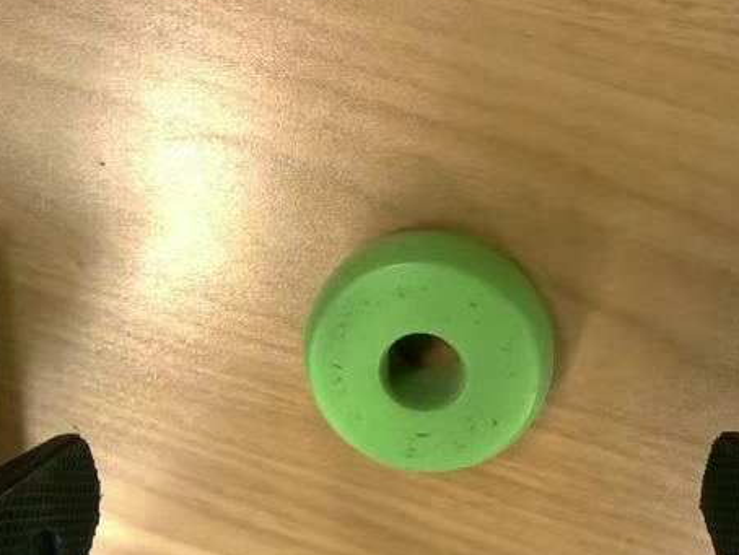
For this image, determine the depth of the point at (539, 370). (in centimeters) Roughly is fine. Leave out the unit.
13
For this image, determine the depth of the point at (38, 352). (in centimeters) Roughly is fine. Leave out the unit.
17
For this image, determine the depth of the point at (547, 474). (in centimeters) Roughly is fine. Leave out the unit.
15
